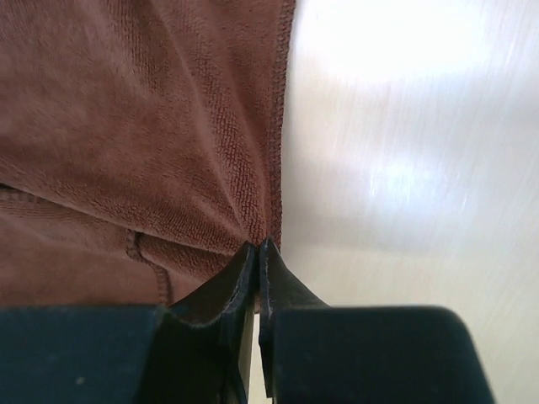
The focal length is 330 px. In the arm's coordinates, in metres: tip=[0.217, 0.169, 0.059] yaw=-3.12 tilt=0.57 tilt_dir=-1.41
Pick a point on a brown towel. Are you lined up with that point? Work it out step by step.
Brown towel: pixel (141, 105)
Going straight down, the gripper lands at: (267, 220)
Offset right in the image ≈ -0.060 m
Offset up in the image ≈ 0.061 m
Image right, in the arm's axes = (cos(yaw), sin(yaw)) = (cos(-3.12), sin(-3.12)) = (-1.000, -0.022)
Image up, in the arm's axes = (-sin(yaw), cos(yaw)) = (0.022, -1.000)
Move = offset right × image right + offset up × image up = -0.060 × (-1.000, -0.022) + 0.061 × (0.022, -1.000) = (0.061, -0.060) m
Goal = tip + move = (0.217, 0.169) + (0.061, -0.060) = (0.278, 0.109) m
Length of the move = √(0.061² + (-0.060)²) = 0.086 m
Lined up (within 0.02 m)? 0.086 ≥ 0.02, so no
